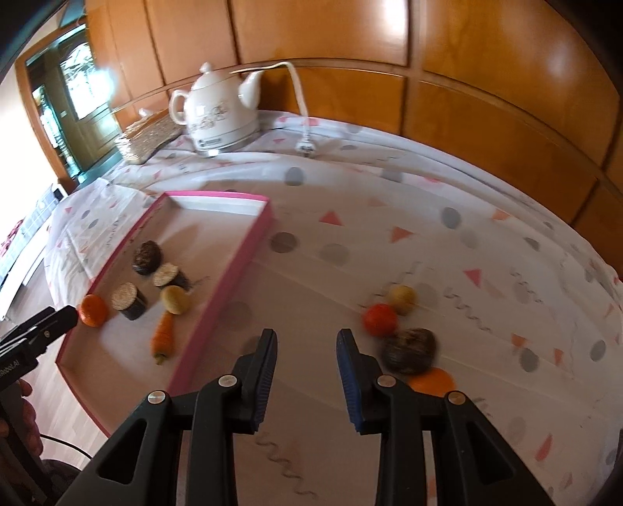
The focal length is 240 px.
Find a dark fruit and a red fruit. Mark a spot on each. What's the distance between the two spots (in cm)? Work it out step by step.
Dark fruit: pixel (409, 352), depth: about 15.2 cm
Red fruit: pixel (379, 317), depth: about 18.4 cm
Offset across the image: about 2.5 cm
Depth offset = 18.4 - 15.2 = 3.2 cm
Straight-line distance = sqrt(offset across the image^2 + depth offset^2) = sqrt(2.5^2 + 3.2^2) = 4.1 cm
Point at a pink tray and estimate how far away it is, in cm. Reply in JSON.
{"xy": [210, 234], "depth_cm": 27.0}
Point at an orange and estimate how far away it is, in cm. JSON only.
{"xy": [435, 382], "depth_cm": 13.7}
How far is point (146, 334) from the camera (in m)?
0.198
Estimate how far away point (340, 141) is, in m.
0.389
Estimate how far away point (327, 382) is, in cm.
17.3
